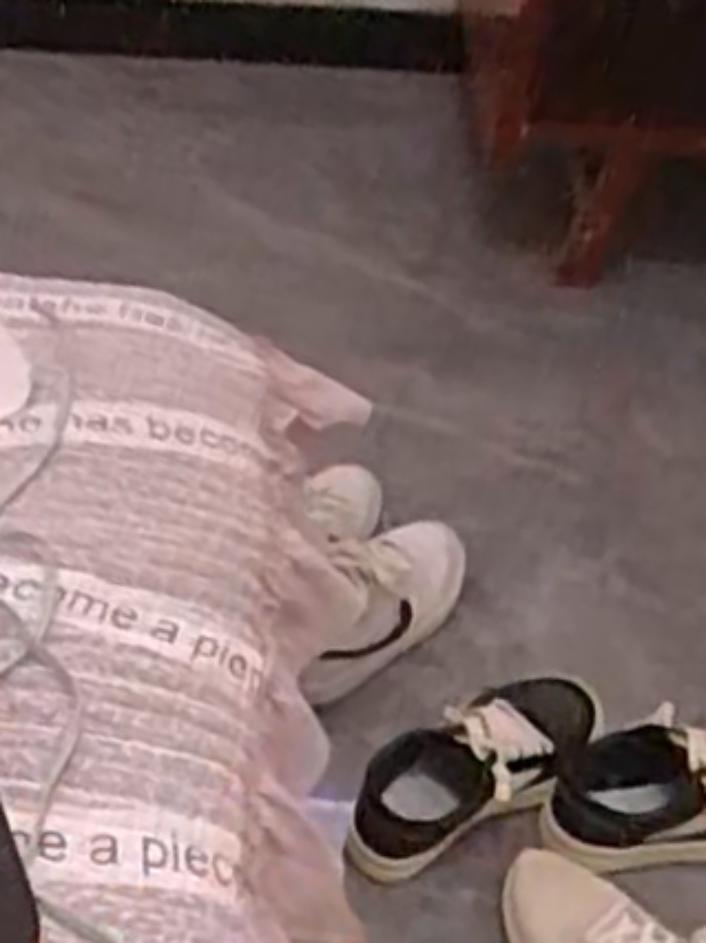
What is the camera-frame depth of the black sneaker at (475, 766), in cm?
107.6
